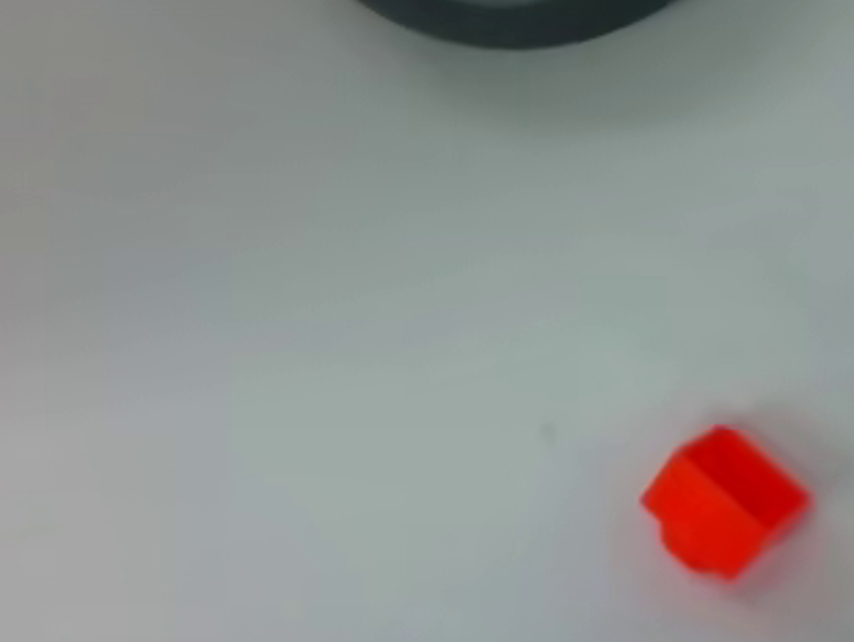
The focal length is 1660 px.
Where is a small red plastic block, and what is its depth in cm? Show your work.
Pixel: (723, 497)
Endpoints: (670, 551), (765, 456)
Span in the image = √((765 - 670)² + (551 - 456)²) = 134 px
True span ≈ 1.8 cm
Distance from the camera = focal length × true span / span in the image = 1660 × 1.8 / 134 = 22.3 cm
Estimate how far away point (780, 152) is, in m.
0.23
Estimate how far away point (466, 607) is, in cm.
22.3
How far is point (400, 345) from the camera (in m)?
0.23
